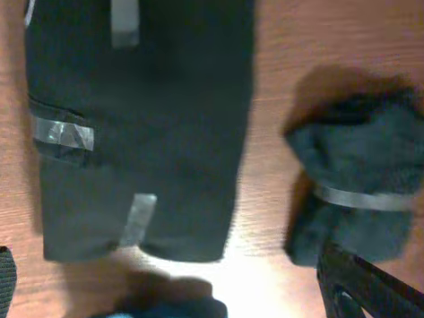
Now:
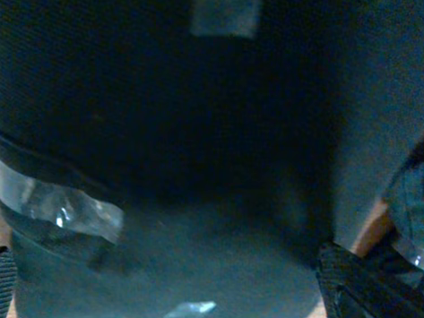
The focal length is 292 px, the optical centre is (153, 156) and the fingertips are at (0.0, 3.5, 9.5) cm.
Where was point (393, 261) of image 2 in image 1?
[315, 202]
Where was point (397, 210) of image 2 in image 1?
[303, 160]
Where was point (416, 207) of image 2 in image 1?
[310, 154]
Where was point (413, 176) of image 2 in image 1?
[304, 133]
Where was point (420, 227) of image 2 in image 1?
[317, 168]
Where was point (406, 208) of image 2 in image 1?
[305, 156]
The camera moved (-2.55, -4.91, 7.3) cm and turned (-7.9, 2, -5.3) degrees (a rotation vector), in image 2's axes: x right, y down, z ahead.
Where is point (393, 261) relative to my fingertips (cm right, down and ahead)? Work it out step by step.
Same point in image 1: (315, 202)
Lens distortion: small
With the camera's turn undone = (315, 202) rotated by (7.9, -2, 5.3) degrees = (297, 175)
Disparity in x = 297 - 393 = -96 px
Pixels from centre = 297 - 153 = 144 px
Depth = (focal length · move right - pixels from centre · move ahead) / disparity = (292 · (-2.55) - 144 · 7.3) / (-96) = (-744.6 - 1051.2) / (-96) = -1795.8 / (-96) = 18.7 cm
Right of the camera ≈ 15.6 cm
Down from the camera ≈ 6.8 cm
Offset = (right, down, depth) - fingertips = (15.6, 6.8, 18.7) - (0.0, 3.5, 9.5) = (15.6, 3.3, 9.2) cm
Between the fingers? no
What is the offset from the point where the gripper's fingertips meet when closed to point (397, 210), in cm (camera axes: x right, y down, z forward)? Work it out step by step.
Same point in image 1: (303, 160)
Lens distortion: small
With the camera's turn undone = (303, 160) rotated by (7.9, -2, 5.3) degrees = (292, 133)
Disparity in x = 292 - 397 = -105 px
Pixels from centre = 292 - 153 = 139 px
Depth = (focal length · move right - pixels from centre · move ahead) / disparity = (292 · (-2.55) - 139 · 7.3) / (-105) = (-744.6 - 1014.7) / (-105) = -1759.3 / (-105) = 16.8 cm
Right of the camera ≈ 14.3 cm
Down from the camera ≈ 3.2 cm
Offset = (right, down, depth) - fingertips = (14.3, 3.2, 16.8) - (0.0, 3.5, 9.5) = (14.3, -0.3, 7.3) cm
Between the fingers? no
